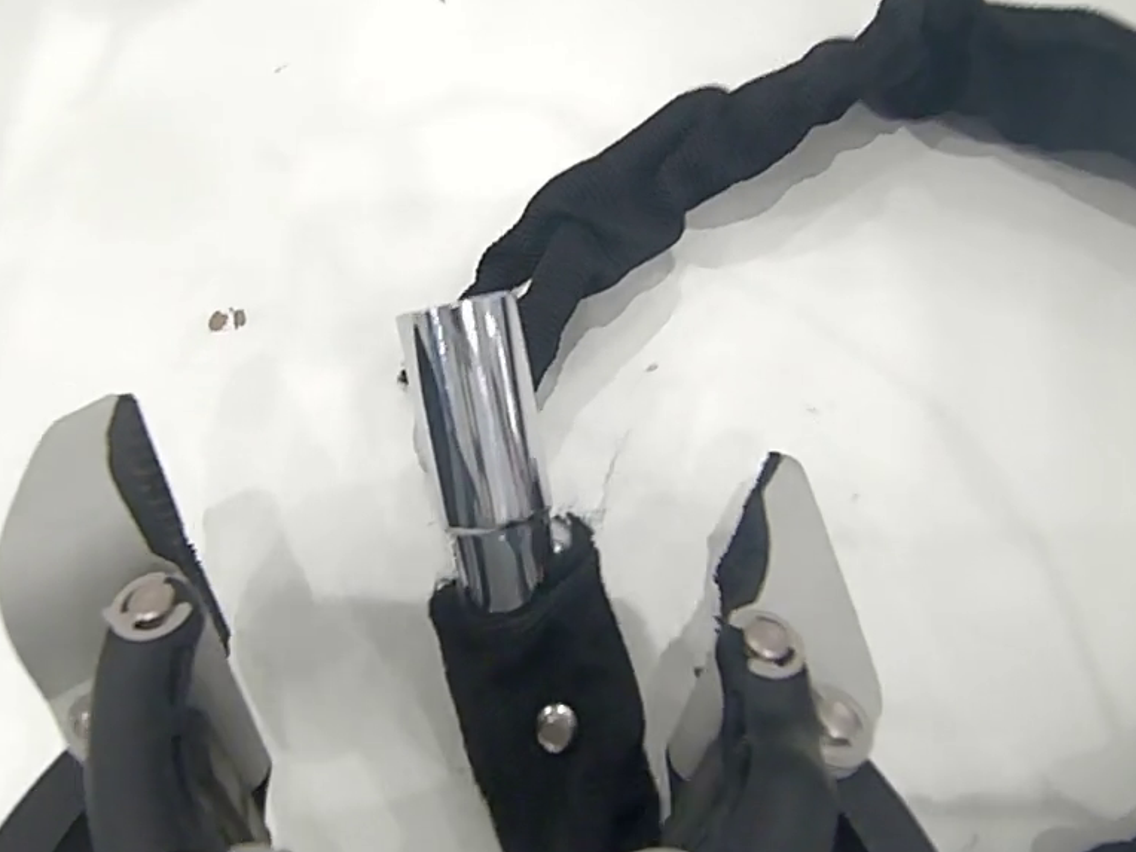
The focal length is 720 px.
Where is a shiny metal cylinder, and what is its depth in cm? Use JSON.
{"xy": [467, 366], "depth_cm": 10.5}
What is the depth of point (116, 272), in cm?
17.8
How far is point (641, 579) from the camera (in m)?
0.131
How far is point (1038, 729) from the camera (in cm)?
11.2
